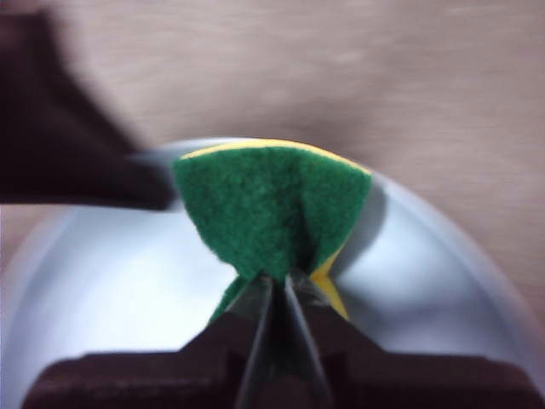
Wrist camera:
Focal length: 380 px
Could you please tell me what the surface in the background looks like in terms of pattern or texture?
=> It looks mottled brownish-grey, though it is blurred and out of focus.
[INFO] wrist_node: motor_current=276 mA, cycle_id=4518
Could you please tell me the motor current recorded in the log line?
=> 276 mA
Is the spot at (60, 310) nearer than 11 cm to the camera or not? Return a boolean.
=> False
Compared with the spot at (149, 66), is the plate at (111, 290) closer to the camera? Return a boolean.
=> True
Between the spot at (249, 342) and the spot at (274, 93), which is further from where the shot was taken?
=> The spot at (274, 93)
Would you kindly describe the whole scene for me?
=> Dark gripper fingers are at the bottom of the view, around a fuzzy green piece with yellow edging. Behind it is a pale, round, plate-like object on a blurry brownish-grey surface. Another dark, out-of-focus shape reaches in from the left.
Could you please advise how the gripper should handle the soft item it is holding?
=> Hold it with a gentle but secure grip so the soft material isn't crushed or dropped.
